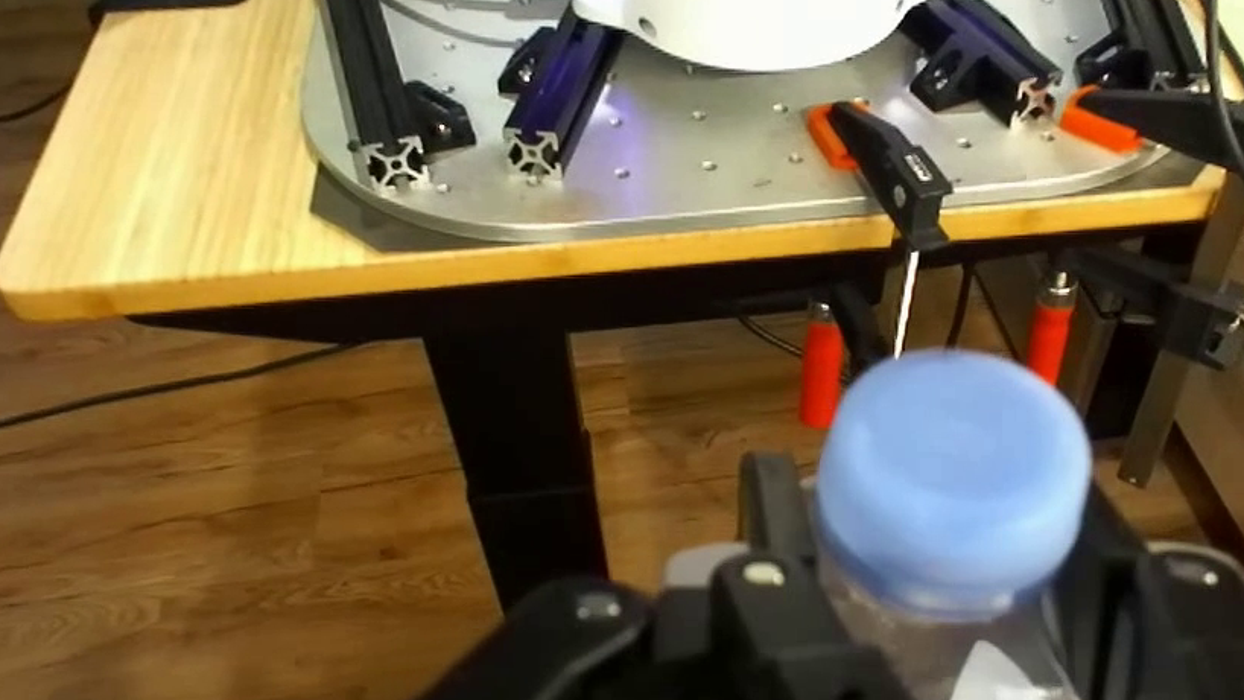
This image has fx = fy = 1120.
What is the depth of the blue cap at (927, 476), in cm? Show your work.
Real span ≈ 3.4 cm
Endpoints: (822, 451), (1082, 515)
Span in the image = √((1082 - 822)² + (515 - 451)²) = 268 px
Depth = focal length · real span / span in the image = 1120 · 3.4 / 268 = 14.2 cm
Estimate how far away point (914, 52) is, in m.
0.563
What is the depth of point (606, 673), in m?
0.113
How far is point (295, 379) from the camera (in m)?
1.681
